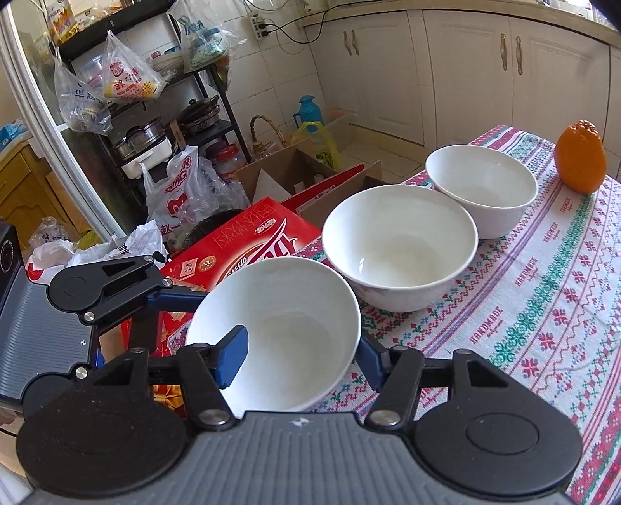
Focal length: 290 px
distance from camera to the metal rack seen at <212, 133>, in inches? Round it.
I'd estimate 47 in.
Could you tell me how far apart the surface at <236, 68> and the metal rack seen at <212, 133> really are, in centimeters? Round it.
Around 47 cm.
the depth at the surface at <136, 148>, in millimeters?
978 mm from the camera.
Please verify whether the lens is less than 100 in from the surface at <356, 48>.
yes
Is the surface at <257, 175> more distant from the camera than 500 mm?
yes
